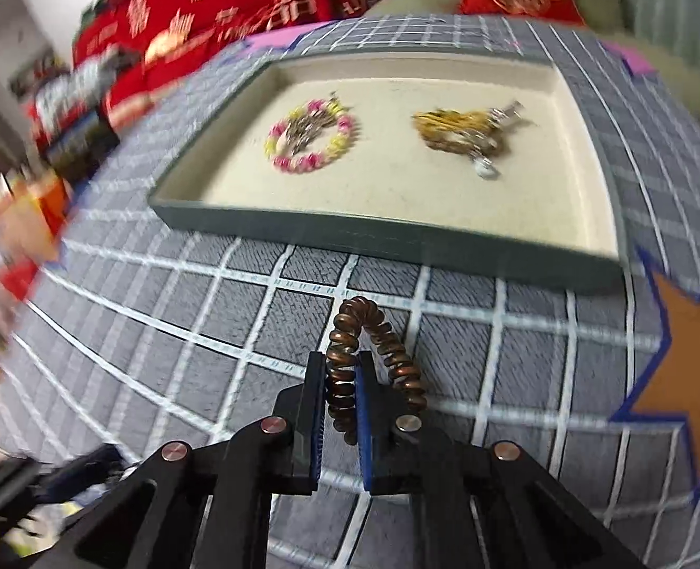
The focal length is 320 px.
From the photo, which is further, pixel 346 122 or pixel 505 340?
pixel 346 122

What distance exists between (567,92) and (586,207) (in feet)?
0.350

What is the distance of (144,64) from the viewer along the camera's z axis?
3.599 feet

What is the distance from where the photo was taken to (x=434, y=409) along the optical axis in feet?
0.419

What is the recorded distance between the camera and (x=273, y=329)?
162 mm

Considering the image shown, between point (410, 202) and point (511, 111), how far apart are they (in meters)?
0.116

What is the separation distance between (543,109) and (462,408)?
0.791ft

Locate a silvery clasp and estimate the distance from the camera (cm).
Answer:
(467,136), 18.5 cm

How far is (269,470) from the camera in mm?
67

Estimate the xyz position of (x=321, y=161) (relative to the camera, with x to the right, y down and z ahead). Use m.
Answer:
(-0.019, -0.084, 0.209)

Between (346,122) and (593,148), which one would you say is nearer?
(593,148)

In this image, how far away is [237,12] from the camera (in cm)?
108.7

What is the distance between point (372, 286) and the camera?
16.0 cm

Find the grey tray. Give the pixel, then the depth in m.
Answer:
(399, 238), 0.145 m

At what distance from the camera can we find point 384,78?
26.2 cm

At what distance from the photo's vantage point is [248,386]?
14.9cm

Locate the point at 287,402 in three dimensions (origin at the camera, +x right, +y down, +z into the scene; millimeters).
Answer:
(-19, 36, 93)

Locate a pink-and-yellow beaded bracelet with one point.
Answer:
[312, 144]

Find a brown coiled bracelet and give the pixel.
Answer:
(377, 338)

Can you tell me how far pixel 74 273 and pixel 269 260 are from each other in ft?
0.769

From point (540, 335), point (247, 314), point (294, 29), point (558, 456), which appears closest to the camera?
point (558, 456)
